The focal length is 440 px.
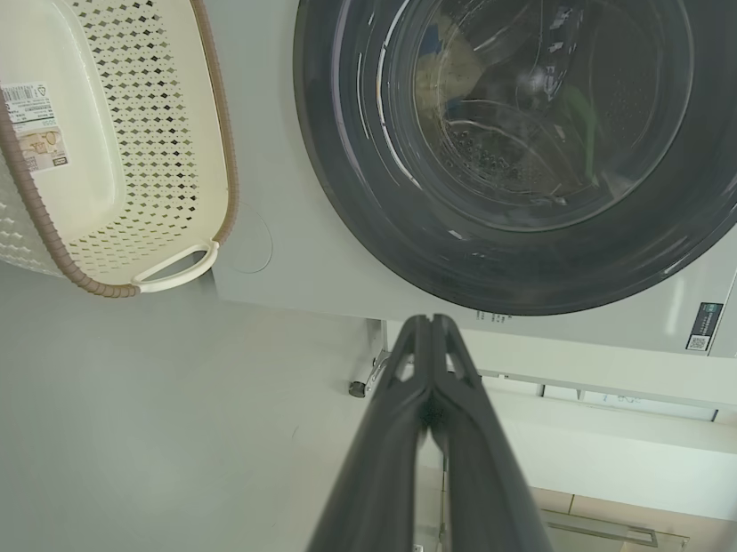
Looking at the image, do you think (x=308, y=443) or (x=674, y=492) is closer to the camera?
(x=308, y=443)

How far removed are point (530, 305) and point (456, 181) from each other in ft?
0.553

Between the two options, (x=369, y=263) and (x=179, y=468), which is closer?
(x=369, y=263)

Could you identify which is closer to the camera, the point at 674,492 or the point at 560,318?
the point at 560,318

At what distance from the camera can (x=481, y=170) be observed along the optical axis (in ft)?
1.621

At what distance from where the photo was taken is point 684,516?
3.555 m

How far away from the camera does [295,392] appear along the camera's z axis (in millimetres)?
1063

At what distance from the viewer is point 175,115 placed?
499mm

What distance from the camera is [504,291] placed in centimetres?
48.5

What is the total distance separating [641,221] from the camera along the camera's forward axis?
41.9 cm

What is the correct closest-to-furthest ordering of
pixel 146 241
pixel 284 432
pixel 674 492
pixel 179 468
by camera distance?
pixel 146 241 < pixel 179 468 < pixel 284 432 < pixel 674 492

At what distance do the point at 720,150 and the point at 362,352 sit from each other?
4.199 ft

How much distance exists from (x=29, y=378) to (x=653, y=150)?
26.80 inches

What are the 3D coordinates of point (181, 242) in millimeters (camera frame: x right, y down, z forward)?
(-196, -36, 487)

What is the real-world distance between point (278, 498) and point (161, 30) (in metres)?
0.947

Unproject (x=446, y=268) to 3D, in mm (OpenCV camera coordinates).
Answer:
(91, -8, 500)

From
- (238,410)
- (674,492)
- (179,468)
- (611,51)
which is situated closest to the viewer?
(611,51)

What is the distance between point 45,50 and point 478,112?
1.448ft

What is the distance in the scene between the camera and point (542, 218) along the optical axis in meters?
0.476

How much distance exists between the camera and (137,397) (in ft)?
2.022

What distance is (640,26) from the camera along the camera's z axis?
380 millimetres

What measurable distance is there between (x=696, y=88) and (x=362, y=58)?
0.337m

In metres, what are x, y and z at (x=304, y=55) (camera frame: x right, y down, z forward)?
(-0.065, -0.226, 0.448)
